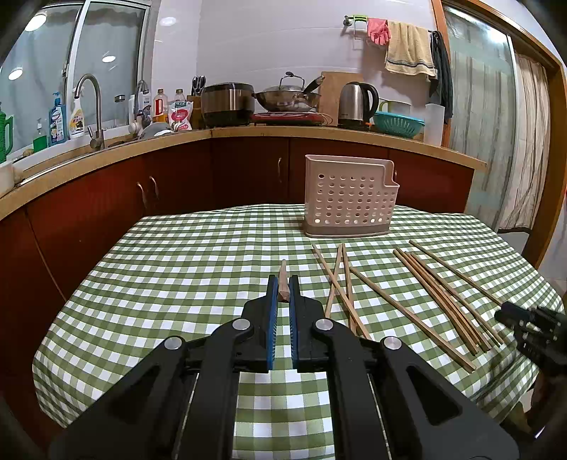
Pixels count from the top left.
Q1. what's the real distance the spot at (345, 296) to the kettle at (356, 101)
Measure in cm.
A1. About 86.1 centimetres apart.

Q2. Out of the teal colander at (399, 124) and the perforated white utensil holder at (349, 198), which one is the farther away?
A2. The teal colander is the farther one.

Q3. How far is the table at (177, 265) from the spot at (145, 141) in cm?
A3. About 47.5 centimetres, straight-line.

Q4. When you look at this picture and think about how far things are from the camera, which would you say is nearer, the kettle at (356, 101) or the table at (177, 265)?
A4. The table is the nearer one.

